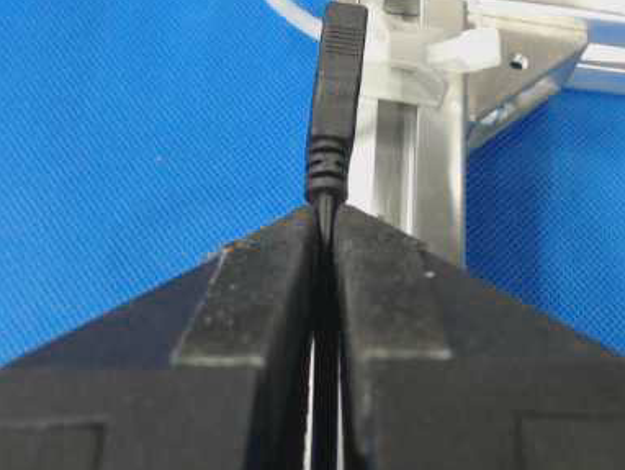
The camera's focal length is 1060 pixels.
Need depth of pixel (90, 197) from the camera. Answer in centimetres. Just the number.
23.6
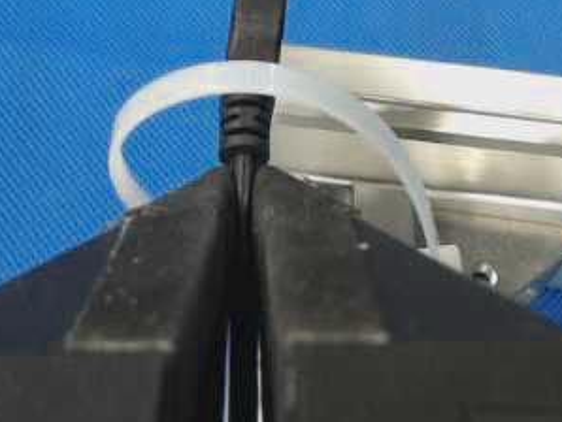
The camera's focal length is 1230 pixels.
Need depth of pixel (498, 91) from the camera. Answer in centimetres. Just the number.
22.0
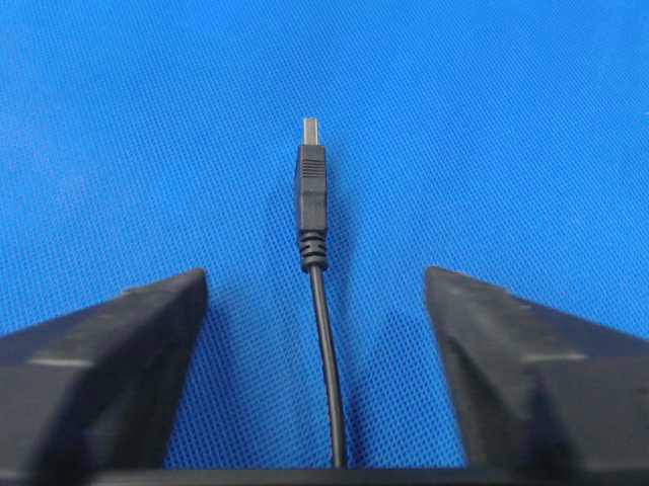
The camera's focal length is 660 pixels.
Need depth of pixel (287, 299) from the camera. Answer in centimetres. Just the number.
17.6
